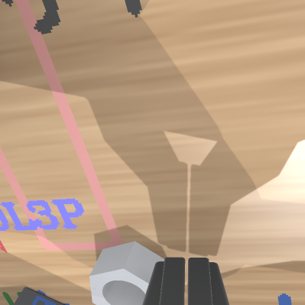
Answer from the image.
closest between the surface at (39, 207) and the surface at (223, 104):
The surface at (223, 104).
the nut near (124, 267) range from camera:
11 cm.
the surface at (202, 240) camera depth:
11 cm.
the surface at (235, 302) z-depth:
12 cm.
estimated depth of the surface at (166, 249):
11 cm.
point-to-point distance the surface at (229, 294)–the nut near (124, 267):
3 cm.
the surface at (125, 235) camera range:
12 cm.
